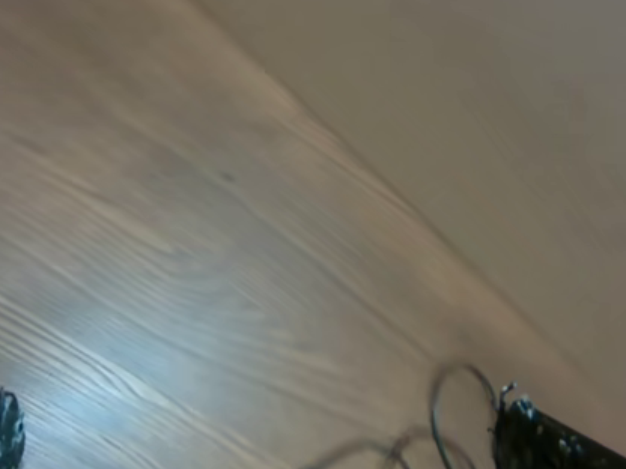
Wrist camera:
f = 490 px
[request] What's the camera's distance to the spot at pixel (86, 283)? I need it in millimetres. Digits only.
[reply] 409
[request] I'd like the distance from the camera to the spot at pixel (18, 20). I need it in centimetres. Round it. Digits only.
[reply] 42
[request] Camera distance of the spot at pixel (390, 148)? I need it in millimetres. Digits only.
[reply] 624
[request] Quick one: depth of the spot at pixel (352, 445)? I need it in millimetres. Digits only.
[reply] 542
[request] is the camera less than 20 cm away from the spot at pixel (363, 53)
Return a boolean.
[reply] False
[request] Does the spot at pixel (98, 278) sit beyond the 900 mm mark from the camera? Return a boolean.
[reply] False
